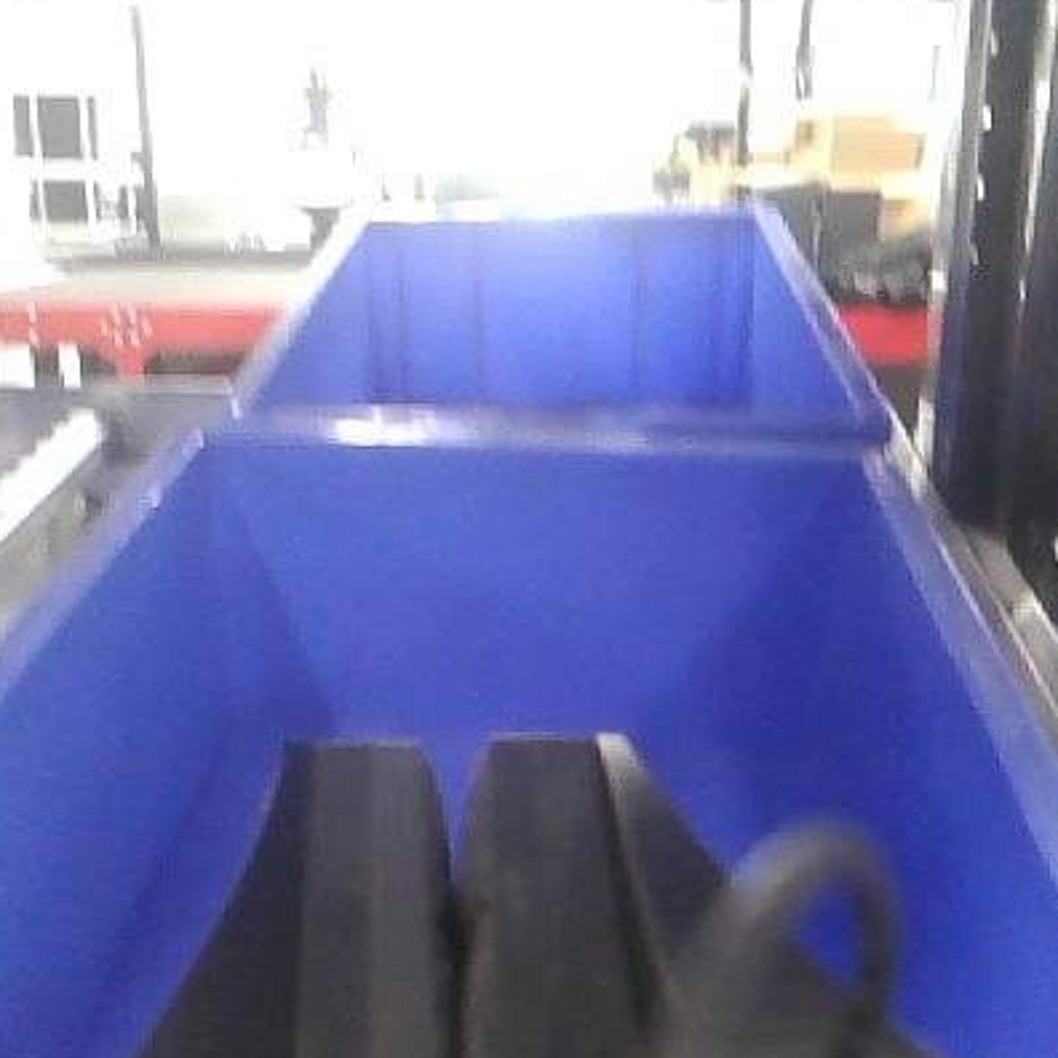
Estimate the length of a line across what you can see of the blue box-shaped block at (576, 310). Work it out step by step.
True size ≈ 36.2 cm
Edges: (310, 296), (841, 324)
Size in pixels = √((841 - 310)² + (324 - 296)²) = 532 px
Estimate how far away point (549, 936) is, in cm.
8.8
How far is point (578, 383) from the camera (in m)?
1.140
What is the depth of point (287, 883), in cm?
9.4
